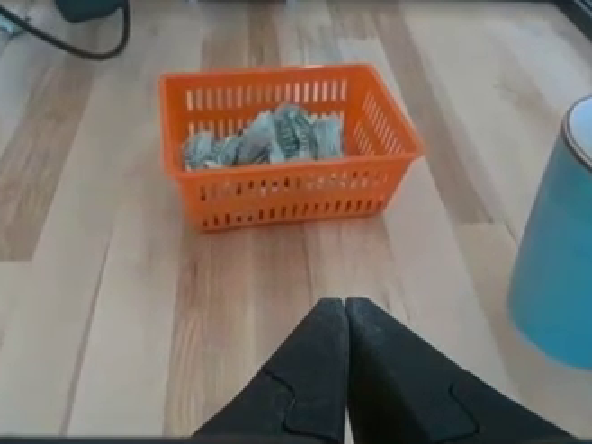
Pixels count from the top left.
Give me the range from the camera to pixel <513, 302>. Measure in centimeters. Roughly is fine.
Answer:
Approx. 33 centimeters
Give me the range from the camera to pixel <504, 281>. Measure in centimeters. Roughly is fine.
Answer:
Approx. 35 centimeters
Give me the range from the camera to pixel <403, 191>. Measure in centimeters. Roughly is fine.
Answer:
Approx. 41 centimeters
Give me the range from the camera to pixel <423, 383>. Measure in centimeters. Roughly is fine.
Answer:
Approx. 7 centimeters
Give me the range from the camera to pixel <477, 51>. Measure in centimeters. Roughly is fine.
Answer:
Approx. 57 centimeters
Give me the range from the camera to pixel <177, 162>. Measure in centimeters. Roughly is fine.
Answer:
Approx. 36 centimeters
